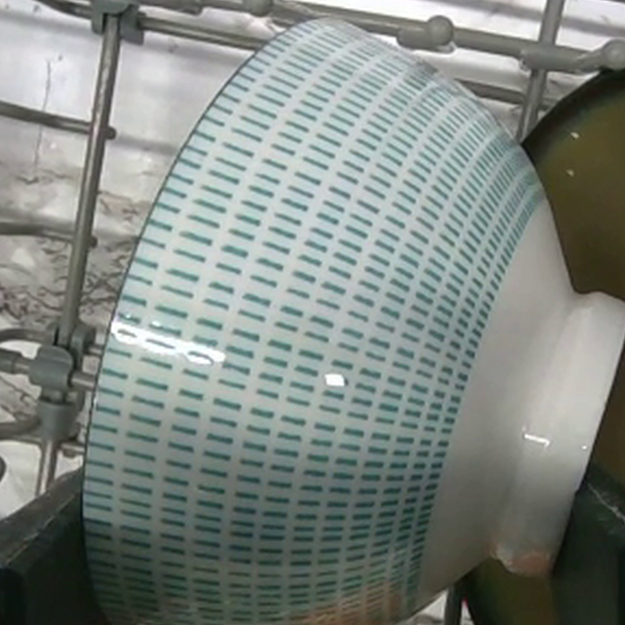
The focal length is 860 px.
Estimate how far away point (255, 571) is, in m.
0.091
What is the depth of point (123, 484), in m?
0.108
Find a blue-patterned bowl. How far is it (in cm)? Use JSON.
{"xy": [353, 382], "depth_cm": 11.1}
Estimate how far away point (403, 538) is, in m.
0.101
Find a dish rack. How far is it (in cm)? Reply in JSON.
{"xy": [127, 7], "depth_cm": 21.1}
